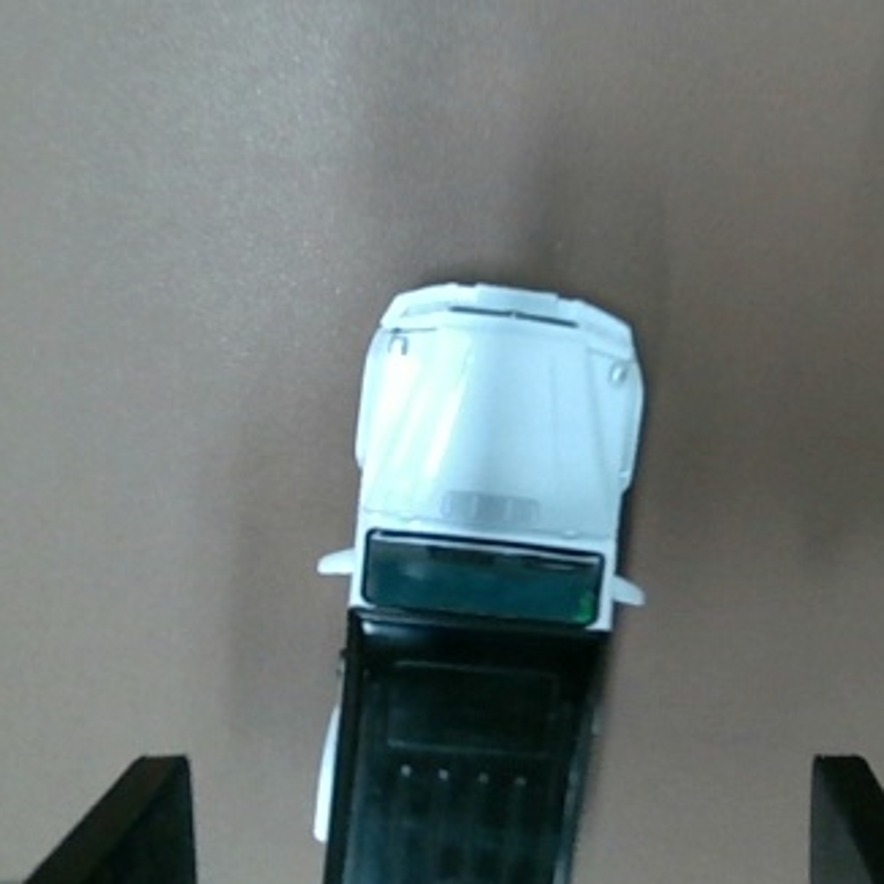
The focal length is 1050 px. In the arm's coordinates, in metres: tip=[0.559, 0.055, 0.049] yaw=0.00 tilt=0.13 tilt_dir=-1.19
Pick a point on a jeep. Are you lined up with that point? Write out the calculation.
Jeep: pixel (486, 530)
Going straight down, the gripper lands at: (504, 744)
Gap right in the image ~ -0.002 m
Gap up in the image ~ 0.032 m
Image right, in the arm's axes = (cos(yaw), sin(yaw)) = (cos(0.00), sin(0.00)) = (1.000, 0.000)
Image up, in the arm's axes = (-sin(yaw), cos(yaw)) = (0.000, 1.000)
Move = gap right * image right + gap up * image up = -0.002 * (1.000, 0.000) + 0.032 * (0.000, 1.000) = (-0.002, 0.032) m
New position = tip + move = (0.559, 0.055) + (-0.002, 0.032) = (0.557, 0.087) m
Distance to move = sqrt((-0.002)**2 + 0.032**2) = 0.032 m
Lined up (within 0.02 m)? 0.032 >= 0.02, so no
